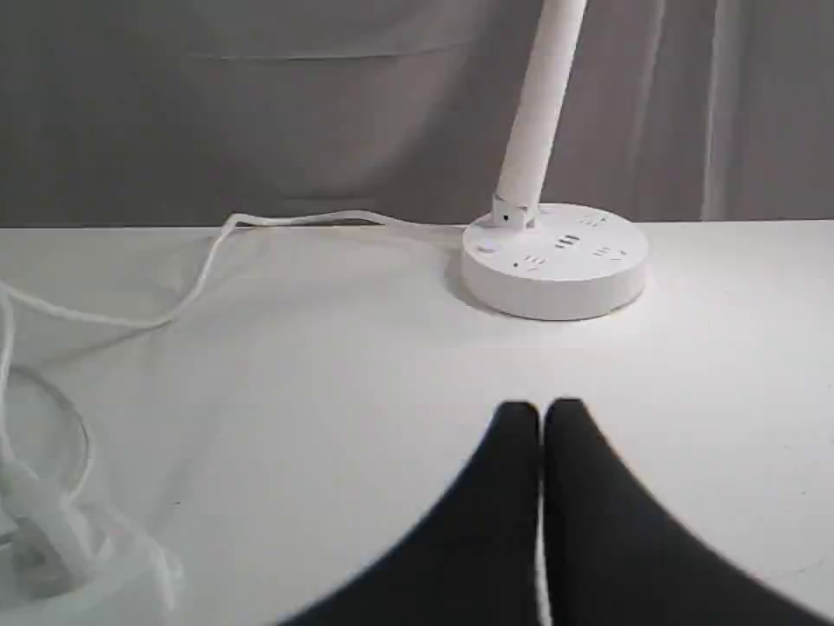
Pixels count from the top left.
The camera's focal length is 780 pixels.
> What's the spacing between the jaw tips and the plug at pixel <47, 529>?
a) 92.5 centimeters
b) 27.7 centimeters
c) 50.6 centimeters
b)
